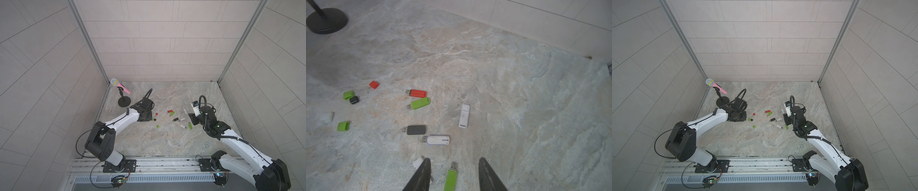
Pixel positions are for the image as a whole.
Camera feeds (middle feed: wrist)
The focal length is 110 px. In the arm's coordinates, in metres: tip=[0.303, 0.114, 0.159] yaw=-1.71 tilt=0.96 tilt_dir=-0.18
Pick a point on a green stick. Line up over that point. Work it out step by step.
Green stick: pixel (419, 103)
Where the gripper would land: (450, 163)
Error right in the picture ≈ -0.082 m
Error up in the picture ≈ 0.124 m
Picture right, in the arm's axes = (cos(yaw), sin(yaw)) = (cos(-1.71), sin(-1.71)) = (-0.139, -0.990)
Picture up, in the arm's axes = (-sin(yaw), cos(yaw)) = (0.990, -0.139)
Move = error right · picture right + error up · picture up = -0.082 · (-0.139, -0.990) + 0.124 · (0.990, -0.139) = (0.134, 0.064) m
Goal = tip + move = (0.303, 0.114) + (0.134, 0.064) = (0.437, 0.178) m
Length of the move = √(0.134² + 0.064²) = 0.148 m
Lined up before moving (within 0.02 m)? 0.148 ≥ 0.02, so no
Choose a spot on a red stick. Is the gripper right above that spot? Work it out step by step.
Red stick: pixel (416, 93)
Where the gripper would land: (450, 163)
Error right in the picture ≈ -0.095 m
Error up in the picture ≈ 0.150 m
Picture right, in the arm's axes = (cos(yaw), sin(yaw)) = (cos(-1.71), sin(-1.71)) = (-0.139, -0.990)
Picture up, in the arm's axes = (-sin(yaw), cos(yaw)) = (0.990, -0.139)
Move = error right · picture right + error up · picture up = -0.095 · (-0.139, -0.990) + 0.150 · (0.990, -0.139) = (0.162, 0.073) m
Goal = tip + move = (0.303, 0.114) + (0.162, 0.073) = (0.465, 0.187) m
Length of the move = √(0.162² + 0.073²) = 0.178 m
Lined up (within 0.02 m)? 0.178 ≥ 0.02, so no
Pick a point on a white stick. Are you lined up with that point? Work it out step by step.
White stick: pixel (437, 140)
Where the gripper would land: (450, 163)
Error right in the picture ≈ -0.030 m
Error up in the picture ≈ 0.041 m
Picture right, in the arm's axes = (cos(yaw), sin(yaw)) = (cos(-1.71), sin(-1.71)) = (-0.139, -0.990)
Picture up, in the arm's axes = (-sin(yaw), cos(yaw)) = (0.990, -0.139)
Move = error right · picture right + error up · picture up = -0.030 · (-0.139, -0.990) + 0.041 · (0.990, -0.139) = (0.045, 0.024) m
Goal = tip + move = (0.303, 0.114) + (0.045, 0.024) = (0.348, 0.138) m
Length of the move = √(0.045² + 0.024²) = 0.051 m
Lined up (within 0.02 m)? 0.051 ≥ 0.02, so no
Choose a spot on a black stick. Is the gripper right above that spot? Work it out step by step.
Black stick: pixel (414, 129)
Where the gripper would land: (450, 163)
Error right in the picture ≈ -0.085 m
Error up in the picture ≈ 0.063 m
Picture right, in the arm's axes = (cos(yaw), sin(yaw)) = (cos(-1.71), sin(-1.71)) = (-0.139, -0.990)
Picture up, in the arm's axes = (-sin(yaw), cos(yaw)) = (0.990, -0.139)
Move = error right · picture right + error up · picture up = -0.085 · (-0.139, -0.990) + 0.063 · (0.990, -0.139) = (0.074, 0.075) m
Goal = tip + move = (0.303, 0.114) + (0.074, 0.075) = (0.377, 0.189) m
Length of the move = √(0.074² + 0.075²) = 0.105 m
Lined up (within 0.02 m)? 0.105 ≥ 0.02, so no
